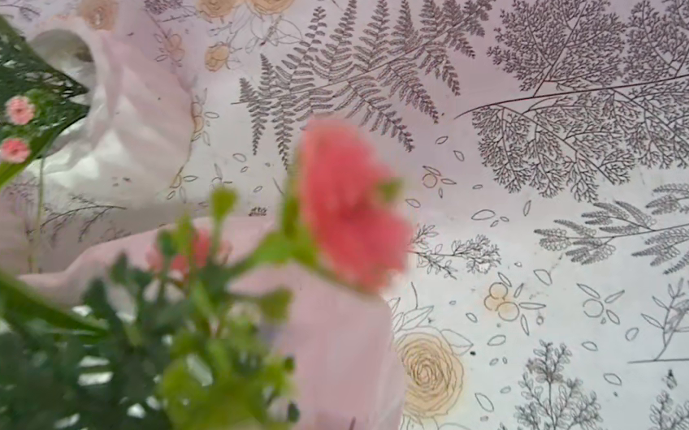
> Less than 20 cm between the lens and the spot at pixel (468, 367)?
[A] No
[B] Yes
A
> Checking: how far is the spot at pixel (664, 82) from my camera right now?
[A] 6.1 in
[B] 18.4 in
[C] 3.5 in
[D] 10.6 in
D
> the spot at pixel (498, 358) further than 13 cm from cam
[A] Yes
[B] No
A
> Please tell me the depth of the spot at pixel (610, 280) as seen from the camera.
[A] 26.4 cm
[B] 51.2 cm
A
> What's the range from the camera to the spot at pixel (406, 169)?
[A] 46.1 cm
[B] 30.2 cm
B
